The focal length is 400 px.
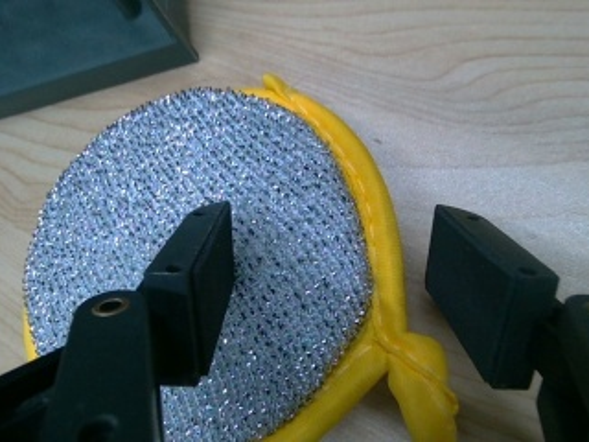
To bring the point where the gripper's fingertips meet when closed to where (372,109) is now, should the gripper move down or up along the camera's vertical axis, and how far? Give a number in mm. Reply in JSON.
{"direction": "up", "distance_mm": 45}

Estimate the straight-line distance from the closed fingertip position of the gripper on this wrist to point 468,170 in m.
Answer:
0.05

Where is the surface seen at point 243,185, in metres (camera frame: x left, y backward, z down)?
(0.014, -0.109, -0.010)

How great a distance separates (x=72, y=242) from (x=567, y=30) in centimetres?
16.9

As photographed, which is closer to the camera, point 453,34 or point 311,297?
point 311,297

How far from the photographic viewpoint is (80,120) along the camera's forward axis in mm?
180

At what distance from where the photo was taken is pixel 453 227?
85 millimetres

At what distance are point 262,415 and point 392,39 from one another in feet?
0.42

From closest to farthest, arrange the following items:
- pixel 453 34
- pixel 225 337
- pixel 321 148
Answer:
pixel 225 337 → pixel 321 148 → pixel 453 34

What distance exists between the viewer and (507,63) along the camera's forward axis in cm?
12.7

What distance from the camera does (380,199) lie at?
10.3cm

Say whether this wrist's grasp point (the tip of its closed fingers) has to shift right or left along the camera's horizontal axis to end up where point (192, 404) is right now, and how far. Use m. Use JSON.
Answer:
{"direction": "left", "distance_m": 0.032}

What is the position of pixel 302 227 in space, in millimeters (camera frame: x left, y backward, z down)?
(-2, -102, 2)

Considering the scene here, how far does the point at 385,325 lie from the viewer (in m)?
0.09

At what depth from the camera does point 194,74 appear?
0.17 meters

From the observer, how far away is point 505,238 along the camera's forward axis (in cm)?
7.9

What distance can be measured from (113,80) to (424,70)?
131 millimetres

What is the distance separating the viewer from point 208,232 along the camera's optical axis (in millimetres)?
79

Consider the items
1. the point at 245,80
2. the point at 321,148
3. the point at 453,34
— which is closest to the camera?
the point at 321,148

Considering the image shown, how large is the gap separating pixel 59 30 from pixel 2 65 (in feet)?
0.11

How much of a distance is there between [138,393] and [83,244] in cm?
8.7

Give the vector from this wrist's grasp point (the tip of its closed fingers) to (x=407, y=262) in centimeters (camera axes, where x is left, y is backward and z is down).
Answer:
(-2.4, -0.7, 0.6)

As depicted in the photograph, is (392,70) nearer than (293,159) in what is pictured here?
No

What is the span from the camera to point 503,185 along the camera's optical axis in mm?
117

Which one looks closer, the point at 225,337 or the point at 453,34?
the point at 225,337

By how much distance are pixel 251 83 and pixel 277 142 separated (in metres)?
0.06

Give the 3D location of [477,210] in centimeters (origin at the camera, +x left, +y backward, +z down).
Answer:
(-5.4, -11.7, -0.3)
